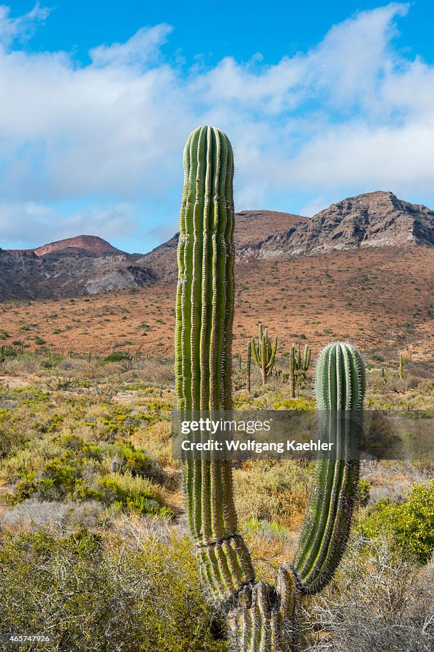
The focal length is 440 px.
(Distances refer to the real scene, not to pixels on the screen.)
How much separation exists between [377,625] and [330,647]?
1.15 ft

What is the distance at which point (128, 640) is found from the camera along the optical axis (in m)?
2.79

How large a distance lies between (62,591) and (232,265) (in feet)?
8.64

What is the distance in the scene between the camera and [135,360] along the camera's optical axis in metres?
27.9

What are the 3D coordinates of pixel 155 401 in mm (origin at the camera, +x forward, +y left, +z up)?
(14258, 1976, -2427)

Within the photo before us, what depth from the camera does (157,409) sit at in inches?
508

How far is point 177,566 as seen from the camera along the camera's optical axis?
3.28 metres

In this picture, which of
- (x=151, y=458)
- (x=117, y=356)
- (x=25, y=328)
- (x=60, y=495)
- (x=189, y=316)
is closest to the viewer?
(x=189, y=316)

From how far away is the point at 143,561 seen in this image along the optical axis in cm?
334

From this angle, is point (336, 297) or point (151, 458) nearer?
point (151, 458)

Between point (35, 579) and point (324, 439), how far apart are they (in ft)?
7.37

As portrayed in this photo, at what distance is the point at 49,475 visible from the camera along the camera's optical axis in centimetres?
608

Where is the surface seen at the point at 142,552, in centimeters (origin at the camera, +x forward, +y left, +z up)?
(360, 60, -185)

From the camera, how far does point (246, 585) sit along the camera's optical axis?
10.2 feet

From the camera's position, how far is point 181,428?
3416mm

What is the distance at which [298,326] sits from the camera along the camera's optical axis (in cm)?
3922

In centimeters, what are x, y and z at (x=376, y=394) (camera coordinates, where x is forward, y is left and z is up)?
(1605, -577, -248)

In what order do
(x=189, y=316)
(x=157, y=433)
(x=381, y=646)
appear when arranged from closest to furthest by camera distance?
(x=381, y=646) → (x=189, y=316) → (x=157, y=433)

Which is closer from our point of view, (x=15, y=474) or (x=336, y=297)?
(x=15, y=474)

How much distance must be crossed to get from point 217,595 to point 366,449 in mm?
6400

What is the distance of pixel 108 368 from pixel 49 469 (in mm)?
18738

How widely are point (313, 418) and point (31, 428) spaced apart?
19.8 feet

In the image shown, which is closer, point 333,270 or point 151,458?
point 151,458
